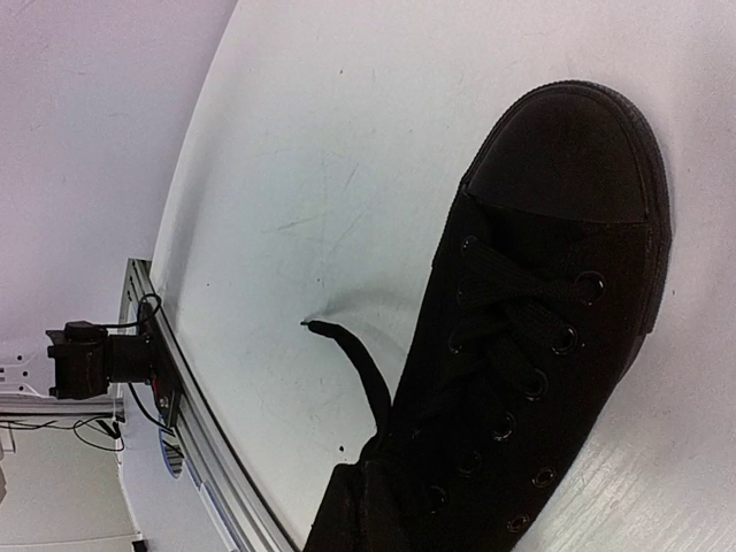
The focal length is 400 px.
Looking through the gripper camera, what's the vertical distance between the gripper's aim line and the black shoe, in centimeters?
up: 3.4 centimeters
Tell me how much farther the gripper must advance to line up with the black shoe. Give it in centimeters.
roughly 3.2 centimeters
how much to nudge the hand left or right for the black shoe
Give it in centimeters.
right: 5.1 centimeters
